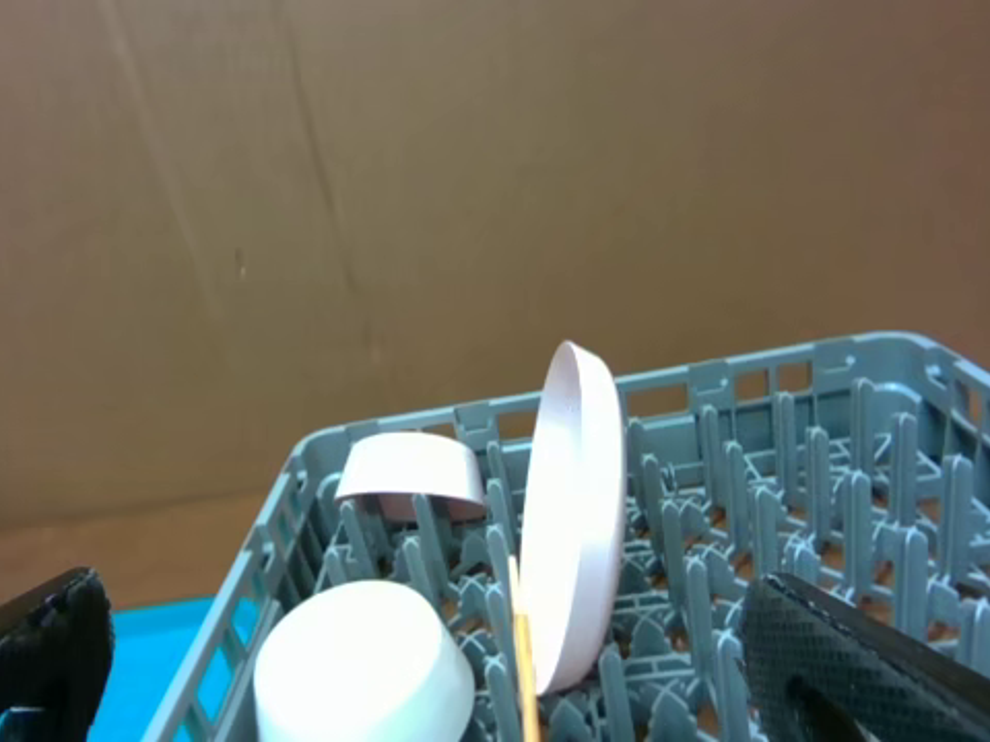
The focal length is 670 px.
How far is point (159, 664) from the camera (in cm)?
50.5
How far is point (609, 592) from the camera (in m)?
0.278
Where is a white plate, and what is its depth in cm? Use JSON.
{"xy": [549, 559], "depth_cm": 40.7}
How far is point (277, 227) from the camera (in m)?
0.618
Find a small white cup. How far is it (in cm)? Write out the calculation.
Pixel: (361, 668)
Edge pixels: (256, 661), (465, 661)
Apparent span = 465 - 256 = 209 px
Physical span ~ 10.8 cm
Depth = focal length * physical span / apparent span = 670 * 10.8 / 209 = 34.6 cm
